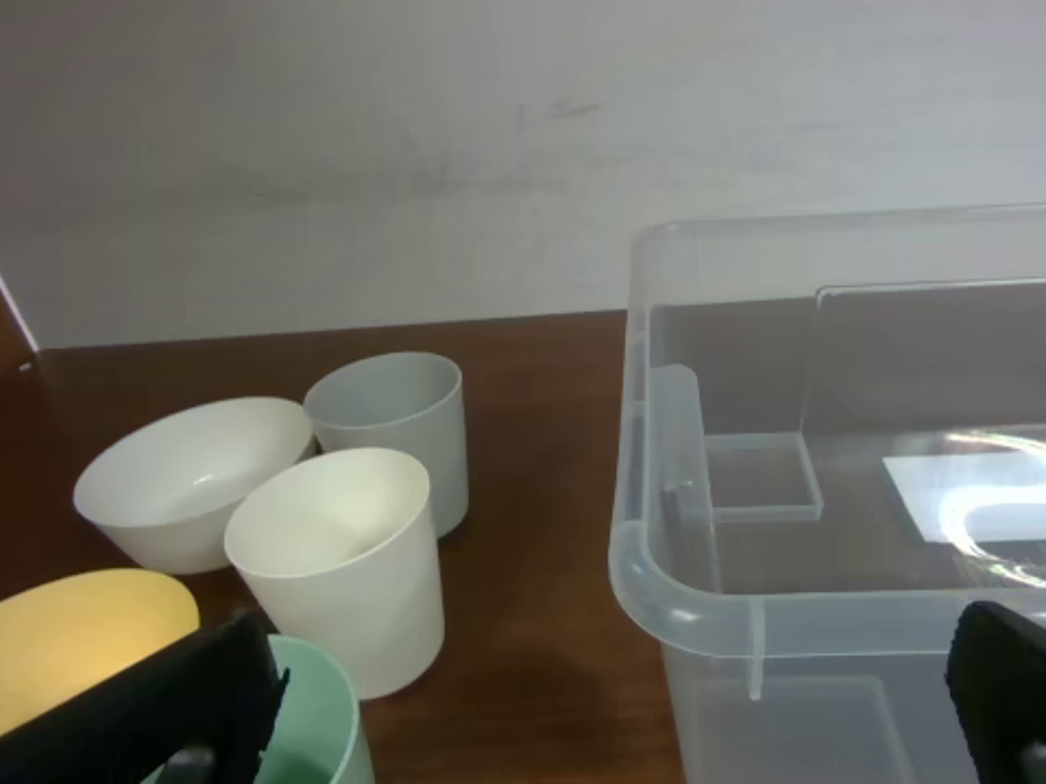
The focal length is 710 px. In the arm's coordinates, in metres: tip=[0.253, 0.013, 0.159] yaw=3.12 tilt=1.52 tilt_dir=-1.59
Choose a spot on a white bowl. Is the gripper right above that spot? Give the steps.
White bowl: pixel (166, 482)
Spot straight below the gripper: below the picture
Gap right in the picture ~ -0.273 m
Gap up in the picture ~ 0.258 m
Picture right, in the arm's axes = (cos(yaw), sin(yaw)) = (cos(3.12), sin(3.12)) = (-1.000, 0.022)
Picture up, in the arm's axes = (-sin(yaw), cos(yaw)) = (-0.022, -1.000)
Move = gap right * picture right + gap up * picture up = -0.273 * (-1.000, 0.022) + 0.258 * (-0.022, -1.000) = (0.267, -0.264) m
Goal = tip + move = (0.253, 0.013) + (0.267, -0.264) = (0.520, -0.251) m
Length of the move = sqrt(0.267**2 + (-0.264)**2) = 0.375 m
Lined up (within 0.02 m)? 0.375 >= 0.02, so no
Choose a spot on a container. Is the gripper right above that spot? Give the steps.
Container: pixel (970, 403)
Spot straight below the gripper: below the picture
Gap right in the picture ~ 0.189 m
Gap up in the picture ~ 0.283 m
Picture right, in the arm's axes = (cos(yaw), sin(yaw)) = (cos(3.12), sin(3.12)) = (-1.000, 0.022)
Picture up, in the arm's axes = (-sin(yaw), cos(yaw)) = (-0.022, -1.000)
Move = gap right * picture right + gap up * picture up = 0.189 * (-1.000, 0.022) + 0.283 * (-0.022, -1.000) = (-0.195, -0.279) m
Goal = tip + move = (0.253, 0.013) + (-0.195, -0.279) = (0.058, -0.266) m
Length of the move = sqrt((-0.195)**2 + (-0.279)**2) = 0.340 m
Lined up (within 0.02 m)? 0.340 >= 0.02, so no
